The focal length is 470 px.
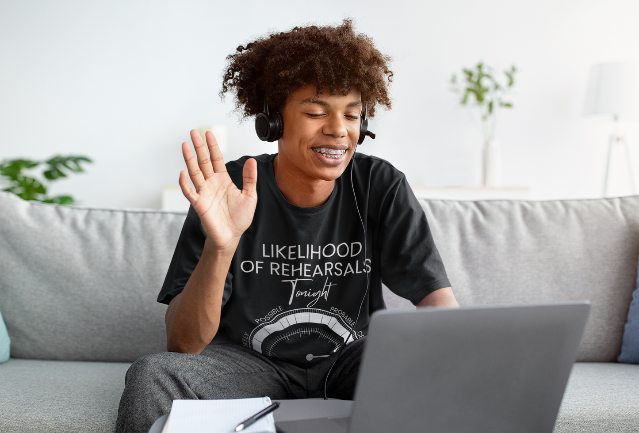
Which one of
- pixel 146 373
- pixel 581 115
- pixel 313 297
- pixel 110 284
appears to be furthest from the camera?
pixel 581 115

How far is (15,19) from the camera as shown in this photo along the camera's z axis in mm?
3094

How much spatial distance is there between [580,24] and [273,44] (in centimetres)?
307

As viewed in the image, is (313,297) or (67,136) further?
(67,136)

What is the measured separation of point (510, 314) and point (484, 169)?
2672mm

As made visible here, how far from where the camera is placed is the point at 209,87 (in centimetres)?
323

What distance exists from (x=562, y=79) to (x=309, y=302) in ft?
10.00

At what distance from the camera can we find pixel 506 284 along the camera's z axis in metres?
1.38

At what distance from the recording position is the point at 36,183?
2.59 m

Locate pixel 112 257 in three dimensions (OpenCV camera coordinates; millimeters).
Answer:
(-593, 118, 1349)

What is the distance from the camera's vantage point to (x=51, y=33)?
312 cm

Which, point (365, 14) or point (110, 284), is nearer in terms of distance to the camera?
point (110, 284)

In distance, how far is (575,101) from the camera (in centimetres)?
332

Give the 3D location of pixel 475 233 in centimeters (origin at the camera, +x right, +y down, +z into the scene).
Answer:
(48, 5, 144)

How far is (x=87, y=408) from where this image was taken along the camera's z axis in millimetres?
994

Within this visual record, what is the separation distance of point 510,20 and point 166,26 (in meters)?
2.38

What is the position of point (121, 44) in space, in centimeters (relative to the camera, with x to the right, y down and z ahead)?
(-133, -115, 315)

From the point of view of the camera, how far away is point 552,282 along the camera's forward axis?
138 centimetres

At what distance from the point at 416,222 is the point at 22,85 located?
10.2 feet

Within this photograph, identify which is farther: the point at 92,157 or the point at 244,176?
the point at 92,157

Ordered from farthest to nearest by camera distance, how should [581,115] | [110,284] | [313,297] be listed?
[581,115], [110,284], [313,297]

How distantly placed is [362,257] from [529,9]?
9.83ft

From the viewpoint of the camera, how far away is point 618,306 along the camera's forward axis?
4.47ft
